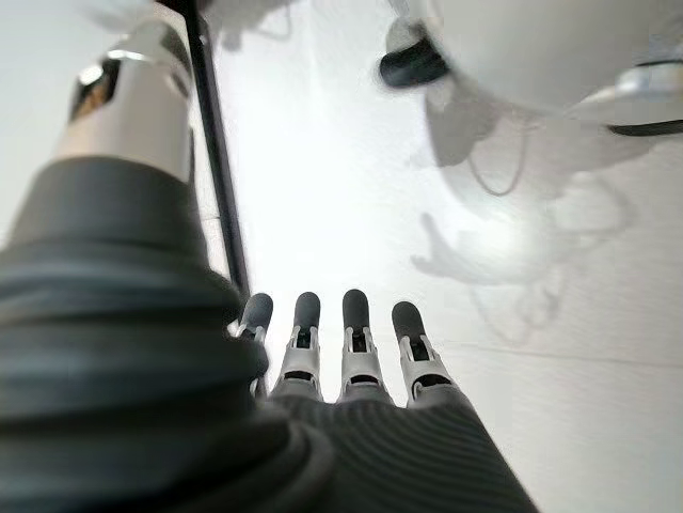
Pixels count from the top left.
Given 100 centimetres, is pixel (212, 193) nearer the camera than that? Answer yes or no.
Yes
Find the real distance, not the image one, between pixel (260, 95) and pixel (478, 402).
About 74.8 centimetres
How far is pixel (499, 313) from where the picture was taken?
About 62.1 centimetres
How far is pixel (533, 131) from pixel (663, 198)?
About 19.3 centimetres
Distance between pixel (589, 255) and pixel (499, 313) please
About 16.5 centimetres
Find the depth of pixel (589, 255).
About 54.2 centimetres
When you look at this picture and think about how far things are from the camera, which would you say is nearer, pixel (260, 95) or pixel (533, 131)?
Pixel (533, 131)
